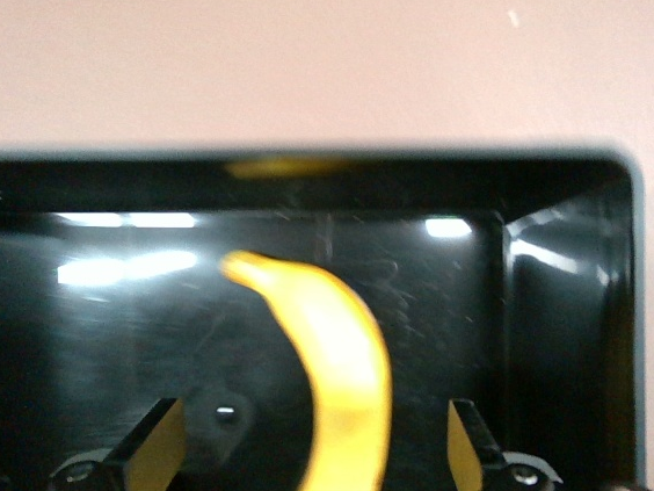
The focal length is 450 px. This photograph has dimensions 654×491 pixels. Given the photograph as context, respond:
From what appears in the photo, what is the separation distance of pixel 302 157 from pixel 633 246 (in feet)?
0.370

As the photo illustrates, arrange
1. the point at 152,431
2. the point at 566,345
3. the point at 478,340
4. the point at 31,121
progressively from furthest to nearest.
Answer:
the point at 31,121
the point at 478,340
the point at 566,345
the point at 152,431

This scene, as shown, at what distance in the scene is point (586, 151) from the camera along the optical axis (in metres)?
0.139

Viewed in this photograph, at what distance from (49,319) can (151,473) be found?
0.515 feet

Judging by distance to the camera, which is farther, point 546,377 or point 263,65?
point 263,65

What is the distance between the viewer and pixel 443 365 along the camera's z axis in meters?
0.232

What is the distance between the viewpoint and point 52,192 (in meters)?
0.205

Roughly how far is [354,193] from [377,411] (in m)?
0.097

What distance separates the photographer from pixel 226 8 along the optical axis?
0.249 meters

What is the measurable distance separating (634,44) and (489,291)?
0.506 ft

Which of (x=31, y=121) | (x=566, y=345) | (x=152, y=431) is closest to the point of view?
(x=152, y=431)

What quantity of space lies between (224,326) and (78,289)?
0.269 ft

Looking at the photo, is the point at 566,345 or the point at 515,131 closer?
the point at 566,345

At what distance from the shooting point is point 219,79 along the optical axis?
0.247m

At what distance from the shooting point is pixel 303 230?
23.8cm

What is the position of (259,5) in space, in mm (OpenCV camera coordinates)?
(-37, -131, 248)

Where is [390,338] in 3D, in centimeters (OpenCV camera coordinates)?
(3.3, 4.9, 23.3)

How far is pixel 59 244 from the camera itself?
0.808ft

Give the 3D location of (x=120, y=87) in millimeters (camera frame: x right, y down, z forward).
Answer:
(-113, -86, 250)

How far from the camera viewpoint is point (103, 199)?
8.58 inches

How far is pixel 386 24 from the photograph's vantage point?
0.797 ft

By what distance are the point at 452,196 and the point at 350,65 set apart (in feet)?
0.307

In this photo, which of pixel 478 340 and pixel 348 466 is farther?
pixel 478 340
